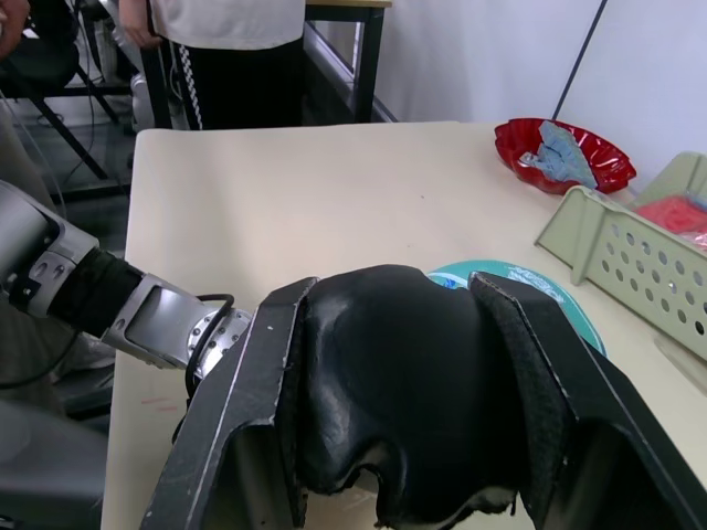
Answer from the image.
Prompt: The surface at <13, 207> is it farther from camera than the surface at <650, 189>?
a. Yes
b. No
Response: b

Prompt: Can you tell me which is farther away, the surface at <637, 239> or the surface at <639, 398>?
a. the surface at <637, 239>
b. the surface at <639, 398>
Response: a

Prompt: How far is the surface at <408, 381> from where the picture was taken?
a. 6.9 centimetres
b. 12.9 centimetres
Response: a

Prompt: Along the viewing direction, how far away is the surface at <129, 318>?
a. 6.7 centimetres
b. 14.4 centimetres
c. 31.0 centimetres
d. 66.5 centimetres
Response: c

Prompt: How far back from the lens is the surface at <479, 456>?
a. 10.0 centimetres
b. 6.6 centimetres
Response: b

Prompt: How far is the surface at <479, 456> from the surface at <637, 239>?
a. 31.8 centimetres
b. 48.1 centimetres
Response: b

